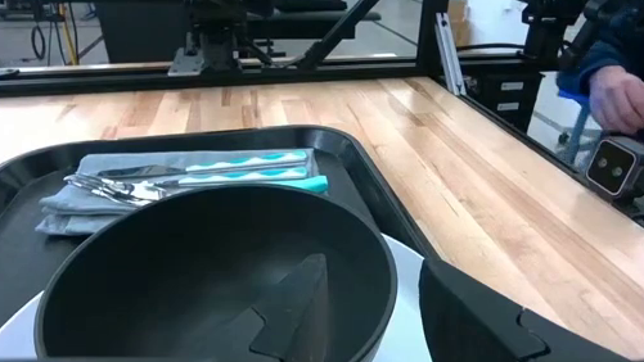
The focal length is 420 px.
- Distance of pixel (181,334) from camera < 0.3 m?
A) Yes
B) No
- A)
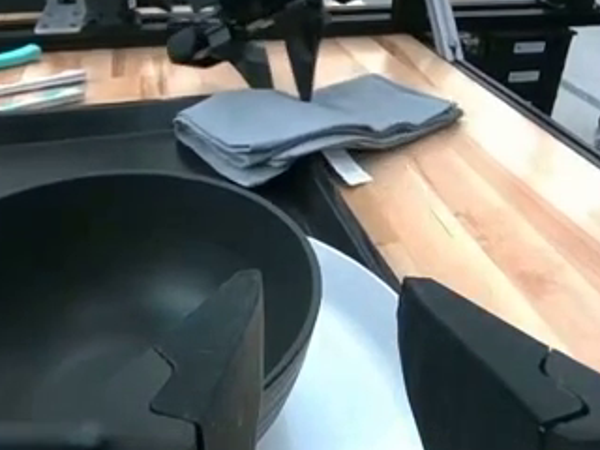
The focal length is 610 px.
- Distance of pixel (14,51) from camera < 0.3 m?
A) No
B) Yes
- A)
